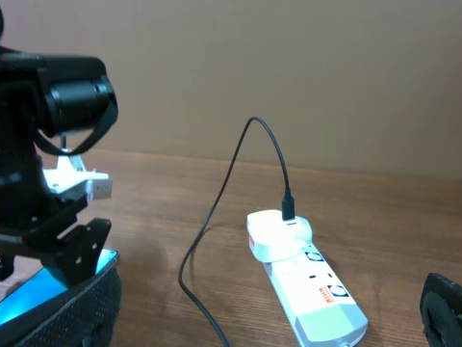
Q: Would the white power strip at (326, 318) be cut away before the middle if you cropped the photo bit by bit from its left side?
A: no
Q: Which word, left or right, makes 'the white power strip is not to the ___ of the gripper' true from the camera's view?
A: left
